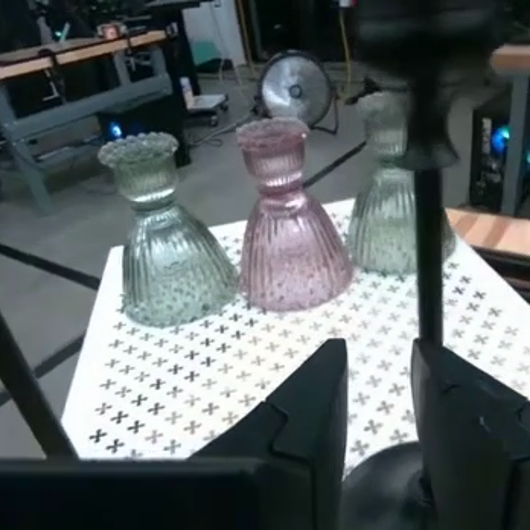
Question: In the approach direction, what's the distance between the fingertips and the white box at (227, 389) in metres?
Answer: 0.106 meters.

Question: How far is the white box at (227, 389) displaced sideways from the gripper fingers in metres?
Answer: Left by 0.062 meters.

